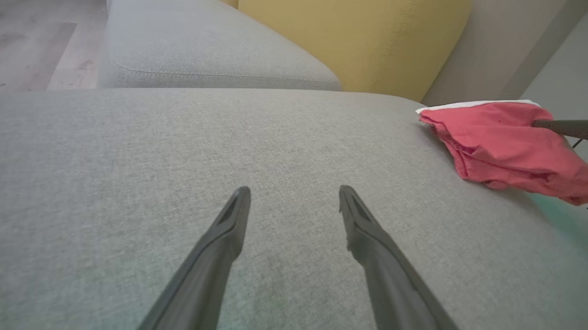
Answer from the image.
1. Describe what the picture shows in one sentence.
Two dark gripper fingers reach over a grey fabric seat, with a folded red cloth at the right and a yellow cushion at the back.
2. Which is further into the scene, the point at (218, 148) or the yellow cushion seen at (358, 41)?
the yellow cushion seen at (358, 41)
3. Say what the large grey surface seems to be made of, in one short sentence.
It seems to be covered in woven fabric.
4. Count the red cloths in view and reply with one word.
One
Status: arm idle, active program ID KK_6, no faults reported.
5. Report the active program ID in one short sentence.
The active program ID is KK_6.
